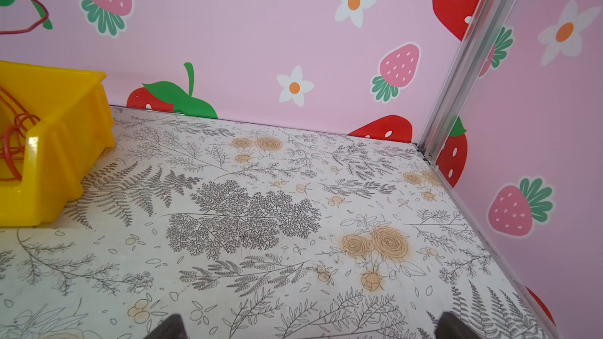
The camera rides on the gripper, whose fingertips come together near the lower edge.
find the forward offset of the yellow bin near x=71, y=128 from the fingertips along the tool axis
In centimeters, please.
18.5 cm.
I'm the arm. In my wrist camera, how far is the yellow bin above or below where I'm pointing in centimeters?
Up 1.9 cm.
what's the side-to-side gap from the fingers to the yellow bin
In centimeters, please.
Left 22.9 cm.
